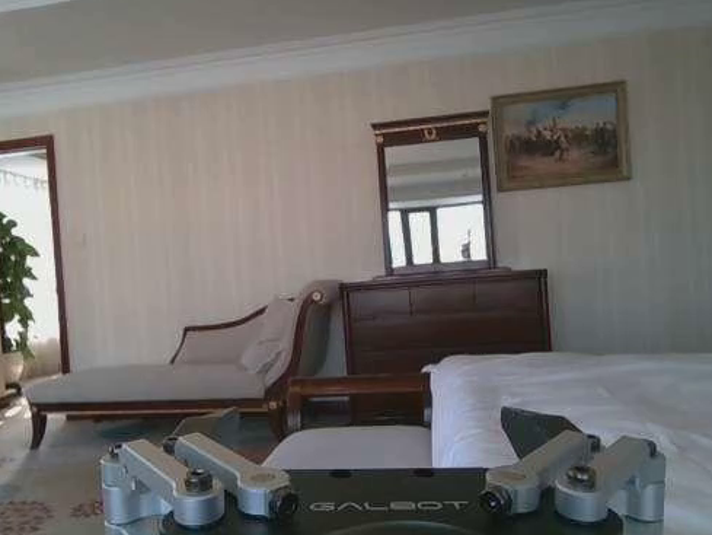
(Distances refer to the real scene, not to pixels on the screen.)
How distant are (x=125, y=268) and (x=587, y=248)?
310.4cm

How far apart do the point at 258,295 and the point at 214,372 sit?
2.478 feet

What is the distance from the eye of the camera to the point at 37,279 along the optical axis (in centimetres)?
435.3

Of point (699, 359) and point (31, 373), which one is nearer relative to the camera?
point (699, 359)

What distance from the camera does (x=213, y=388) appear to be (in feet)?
10.407

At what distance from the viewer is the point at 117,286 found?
13.222 ft

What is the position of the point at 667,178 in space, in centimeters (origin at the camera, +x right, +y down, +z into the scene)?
(189.8, -53.9, 355.7)

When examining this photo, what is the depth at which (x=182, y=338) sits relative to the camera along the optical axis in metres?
3.942

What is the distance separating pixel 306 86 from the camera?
3.866 metres

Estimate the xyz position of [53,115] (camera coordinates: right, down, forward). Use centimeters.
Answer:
(-219.0, -109.2, 410.1)

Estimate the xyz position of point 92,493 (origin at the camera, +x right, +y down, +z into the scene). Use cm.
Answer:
(-118.7, 101.7, 249.9)

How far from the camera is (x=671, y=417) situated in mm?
985

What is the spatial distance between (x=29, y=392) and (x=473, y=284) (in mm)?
2667

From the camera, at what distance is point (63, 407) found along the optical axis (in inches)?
129.98

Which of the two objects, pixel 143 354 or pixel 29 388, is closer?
pixel 29 388

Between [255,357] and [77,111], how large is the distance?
2280 millimetres

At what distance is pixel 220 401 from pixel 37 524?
108.7 cm

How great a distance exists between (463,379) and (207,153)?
2977 millimetres

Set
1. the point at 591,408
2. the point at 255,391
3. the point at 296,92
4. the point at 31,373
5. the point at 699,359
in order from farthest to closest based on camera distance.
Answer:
the point at 31,373 > the point at 296,92 > the point at 255,391 > the point at 699,359 > the point at 591,408

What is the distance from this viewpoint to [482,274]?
3.224 m

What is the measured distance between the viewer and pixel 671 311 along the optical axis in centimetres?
354.1

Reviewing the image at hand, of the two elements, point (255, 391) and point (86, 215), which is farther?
point (86, 215)

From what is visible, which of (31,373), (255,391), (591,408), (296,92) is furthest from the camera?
(31,373)
